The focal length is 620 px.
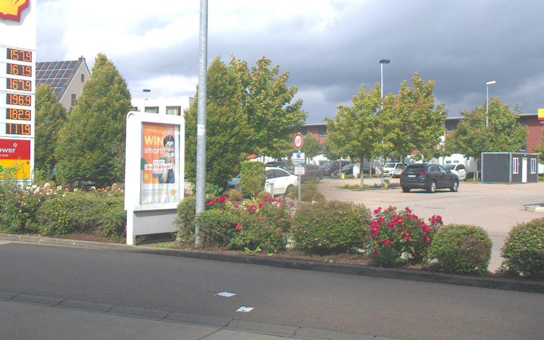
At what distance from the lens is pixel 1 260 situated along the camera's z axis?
10503mm

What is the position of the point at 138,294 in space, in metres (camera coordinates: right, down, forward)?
(-1.67, 1.49, 7.73)

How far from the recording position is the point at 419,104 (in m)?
42.0

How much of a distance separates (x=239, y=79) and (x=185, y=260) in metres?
21.0

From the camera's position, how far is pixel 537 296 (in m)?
8.01

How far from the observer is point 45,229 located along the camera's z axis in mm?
13308

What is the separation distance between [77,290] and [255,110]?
22.8 metres

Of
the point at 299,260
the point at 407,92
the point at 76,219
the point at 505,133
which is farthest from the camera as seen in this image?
the point at 505,133

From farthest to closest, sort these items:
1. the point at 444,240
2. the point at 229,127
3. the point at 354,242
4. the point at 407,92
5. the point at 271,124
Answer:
the point at 407,92 > the point at 271,124 > the point at 229,127 > the point at 354,242 > the point at 444,240

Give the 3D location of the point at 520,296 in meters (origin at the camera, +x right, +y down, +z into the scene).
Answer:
(3.08, 1.50, 7.86)

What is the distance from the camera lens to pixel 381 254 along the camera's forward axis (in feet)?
30.8

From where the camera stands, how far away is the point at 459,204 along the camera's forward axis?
26224 mm

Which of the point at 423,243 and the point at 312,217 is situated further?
the point at 312,217

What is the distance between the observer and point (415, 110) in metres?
42.0

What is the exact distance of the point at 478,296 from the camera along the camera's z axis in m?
7.82

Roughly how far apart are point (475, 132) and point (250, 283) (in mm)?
46105

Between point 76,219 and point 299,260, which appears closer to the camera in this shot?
point 299,260

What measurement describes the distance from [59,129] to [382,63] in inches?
847

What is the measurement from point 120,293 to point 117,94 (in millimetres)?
26130

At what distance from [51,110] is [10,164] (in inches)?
831

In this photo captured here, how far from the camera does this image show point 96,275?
900 centimetres

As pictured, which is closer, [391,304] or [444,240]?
[391,304]

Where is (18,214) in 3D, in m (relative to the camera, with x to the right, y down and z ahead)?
(-5.75, 0.96, 13.78)
